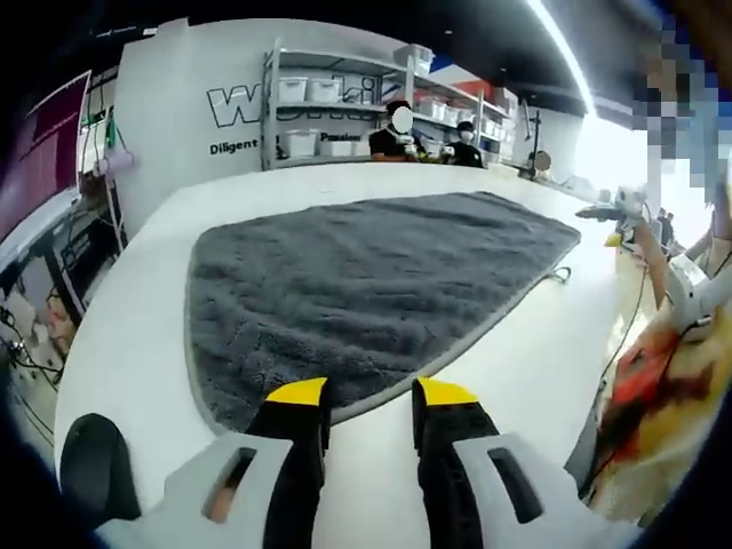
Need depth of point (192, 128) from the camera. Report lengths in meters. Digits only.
1.615
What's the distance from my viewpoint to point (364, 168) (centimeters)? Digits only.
94.6
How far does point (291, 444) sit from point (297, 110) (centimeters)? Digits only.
296.4
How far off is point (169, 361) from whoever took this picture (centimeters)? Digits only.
11.8
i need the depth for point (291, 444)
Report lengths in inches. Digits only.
2.4
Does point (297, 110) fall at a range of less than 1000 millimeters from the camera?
nope
